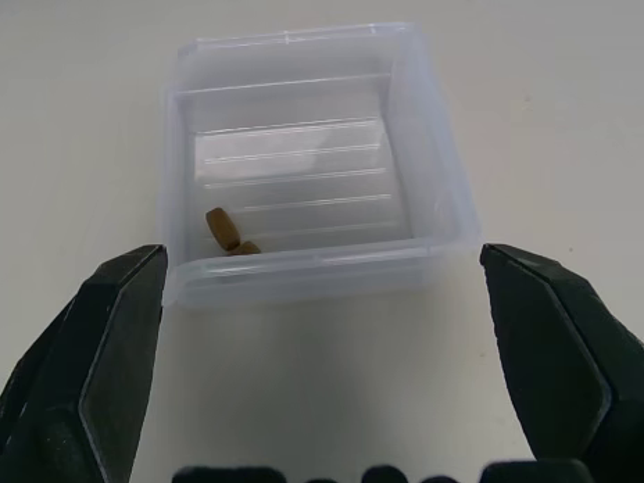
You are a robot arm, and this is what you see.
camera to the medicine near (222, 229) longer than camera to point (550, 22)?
no

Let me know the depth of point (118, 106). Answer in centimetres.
Somewhere near 25.9 cm.

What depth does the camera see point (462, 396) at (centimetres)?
Looks like 19.5 cm.

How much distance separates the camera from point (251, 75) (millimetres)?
About 262 mm from the camera.

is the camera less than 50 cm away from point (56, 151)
yes

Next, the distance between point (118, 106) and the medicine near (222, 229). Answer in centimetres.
Roughly 9.8 cm in a straight line.

